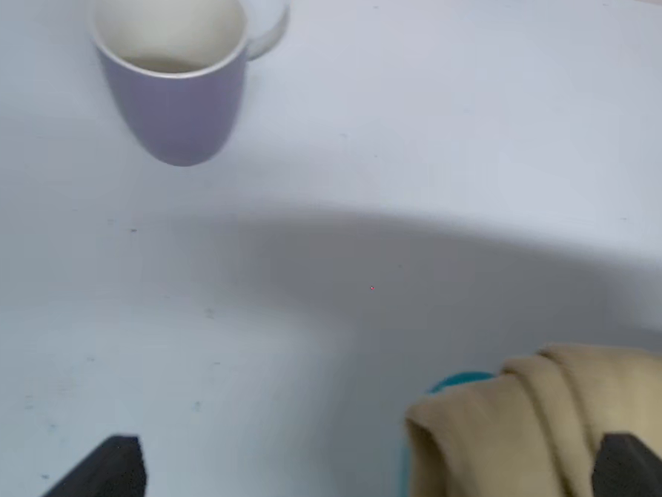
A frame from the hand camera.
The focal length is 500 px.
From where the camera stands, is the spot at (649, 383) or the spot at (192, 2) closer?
The spot at (649, 383)

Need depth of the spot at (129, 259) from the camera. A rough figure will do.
32 centimetres

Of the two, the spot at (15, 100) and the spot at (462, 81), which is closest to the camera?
The spot at (15, 100)

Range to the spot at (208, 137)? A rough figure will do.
31 centimetres

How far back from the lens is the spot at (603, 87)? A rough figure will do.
45 centimetres

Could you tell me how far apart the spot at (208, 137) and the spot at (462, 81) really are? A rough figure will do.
23 centimetres

